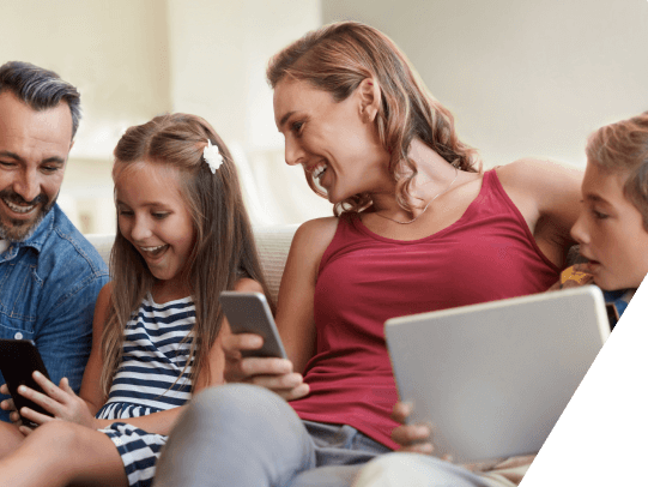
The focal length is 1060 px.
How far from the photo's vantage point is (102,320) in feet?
5.37

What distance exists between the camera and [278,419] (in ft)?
4.57

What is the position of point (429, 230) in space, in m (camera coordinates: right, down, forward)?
(0.14, -0.02, 1.43)

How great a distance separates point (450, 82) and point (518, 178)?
15 centimetres

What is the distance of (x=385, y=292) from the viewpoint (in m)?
1.44

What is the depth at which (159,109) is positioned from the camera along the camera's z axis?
158cm

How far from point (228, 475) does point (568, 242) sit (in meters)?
0.53

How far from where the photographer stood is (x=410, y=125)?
56.1 inches

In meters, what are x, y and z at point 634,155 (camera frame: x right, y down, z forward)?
(0.38, -0.11, 1.33)

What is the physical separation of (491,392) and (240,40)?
62 cm

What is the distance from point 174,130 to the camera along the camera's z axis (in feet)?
5.09

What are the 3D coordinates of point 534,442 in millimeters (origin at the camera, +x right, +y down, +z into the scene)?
(270, 254, 1373)

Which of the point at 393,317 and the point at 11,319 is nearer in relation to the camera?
the point at 393,317

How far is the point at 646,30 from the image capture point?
1.36m

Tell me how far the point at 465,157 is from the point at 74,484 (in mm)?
728

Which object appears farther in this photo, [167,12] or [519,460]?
[167,12]

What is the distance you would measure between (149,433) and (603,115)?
76 centimetres

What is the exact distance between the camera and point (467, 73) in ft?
4.63

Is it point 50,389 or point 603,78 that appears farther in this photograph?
point 50,389

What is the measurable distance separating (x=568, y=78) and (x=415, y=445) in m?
0.51

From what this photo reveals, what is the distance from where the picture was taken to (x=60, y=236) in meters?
1.70
